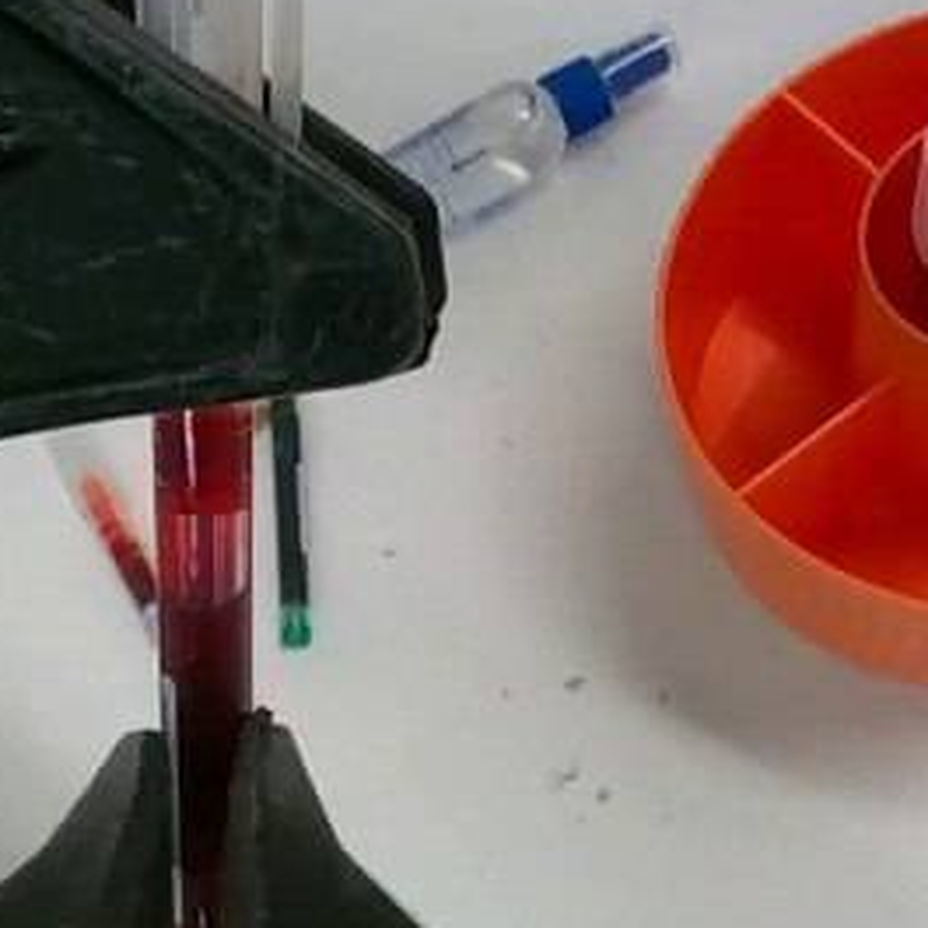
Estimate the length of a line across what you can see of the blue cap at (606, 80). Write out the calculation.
Physical span ≈ 3.8 cm
Opposite edges: (559, 107), (669, 45)
Span in the image = √((669 - 559)² + (107 - 45)²) = 126 px
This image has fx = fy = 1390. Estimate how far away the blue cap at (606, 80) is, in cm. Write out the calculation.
Distance from the camera = focal length · physical span / span in the image = 1390 · 3.8 / 126 = 41.9 cm
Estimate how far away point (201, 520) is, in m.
0.149
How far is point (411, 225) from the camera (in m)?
0.119
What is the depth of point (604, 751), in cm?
38.4
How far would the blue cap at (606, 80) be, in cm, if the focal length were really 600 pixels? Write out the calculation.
Distance from the camera = focal length · physical span / span in the image = 600 · 3.8 / 126 = 18.1 cm
